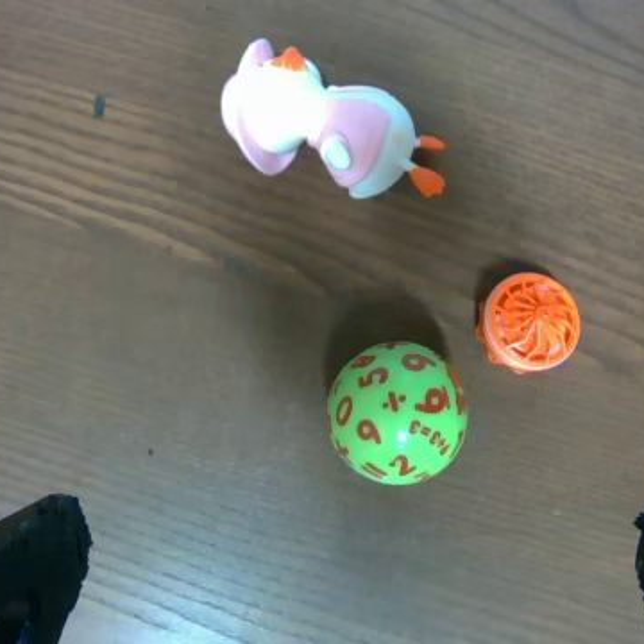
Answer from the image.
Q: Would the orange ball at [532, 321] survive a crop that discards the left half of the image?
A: yes
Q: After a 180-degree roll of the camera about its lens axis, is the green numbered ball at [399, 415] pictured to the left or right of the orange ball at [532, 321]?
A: right
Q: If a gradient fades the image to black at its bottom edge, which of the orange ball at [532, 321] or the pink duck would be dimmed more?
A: the orange ball
